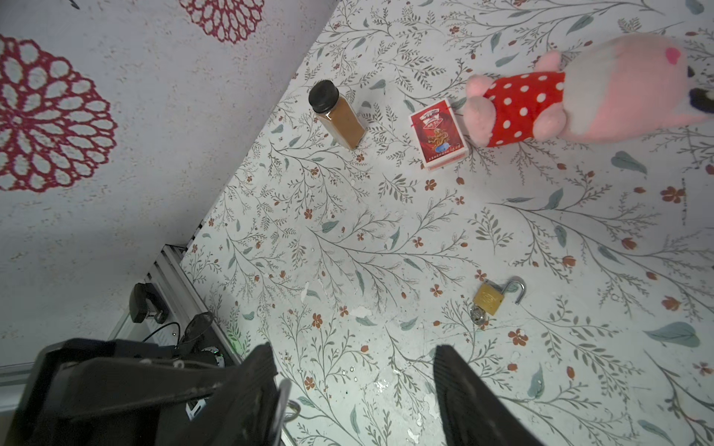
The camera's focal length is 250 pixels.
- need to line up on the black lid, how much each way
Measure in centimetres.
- Needs 3.9cm to the left and 7.1cm up to point at the black lid.
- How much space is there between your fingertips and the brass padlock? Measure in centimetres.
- It measures 24.4cm.
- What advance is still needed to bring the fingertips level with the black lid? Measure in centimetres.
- Still 31.8cm.
